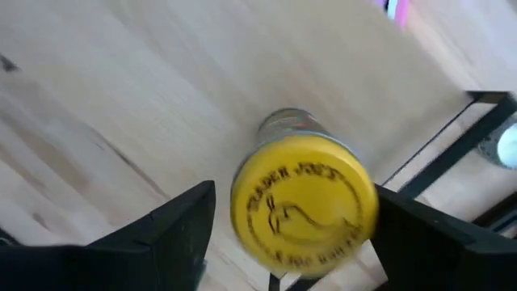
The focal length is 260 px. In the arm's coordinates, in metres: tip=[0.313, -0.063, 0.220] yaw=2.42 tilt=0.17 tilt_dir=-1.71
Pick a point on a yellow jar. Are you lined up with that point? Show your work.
Yellow jar: at (303, 202)
Where the gripper would land: (288, 191)
Error right in the image ~ 0.005 m
Error up in the image ~ 0.005 m (measured parallel to the ground, though from here the point appears below the landing spot)
Image right, in the arm's axes = (cos(yaw), sin(yaw)) = (cos(2.42), sin(2.42)) = (-0.751, 0.661)
Image up, in the arm's axes = (-sin(yaw), cos(yaw)) = (-0.661, -0.751)
Move = error right * image right + error up * image up = 0.005 * (-0.751, 0.661) + 0.005 * (-0.661, -0.751) = (-0.007, 0.000) m
Goal = tip + move = (0.313, -0.063) + (-0.007, 0.000) = (0.306, -0.063) m
Length of the move = sqrt((-0.007)**2 + 0.000**2) = 0.007 m
Lined up (within 0.02 m)? 0.007 < 0.02, so yes
